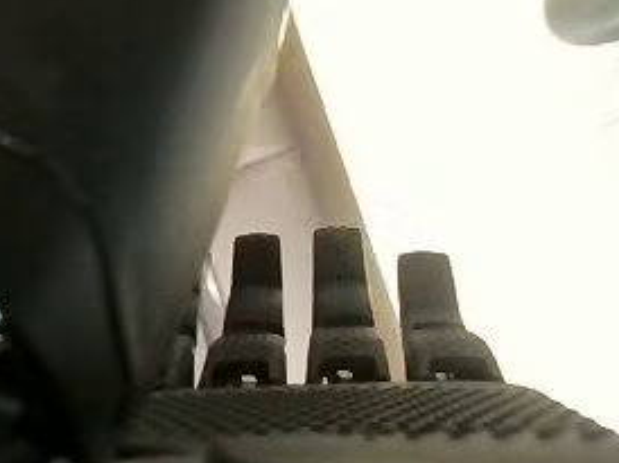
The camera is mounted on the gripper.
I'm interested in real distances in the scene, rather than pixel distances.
**How far from the spot at pixel (538, 238) is the spot at pixel (579, 351)? No need to be exact.**
11 centimeters

**Checking: how far is the spot at pixel (579, 351) from my camera right now? No need to be exact.**
65 centimeters

**From the camera, how far is the spot at pixel (428, 25)? No need to be exact.**
66 centimeters

**Find the distance between the spot at pixel (538, 238) and the camera. No need to be exact.**
65 centimeters

**Between the spot at pixel (570, 360) and the spot at pixel (486, 25), what's the distance? No need to be exact.**
32 centimeters

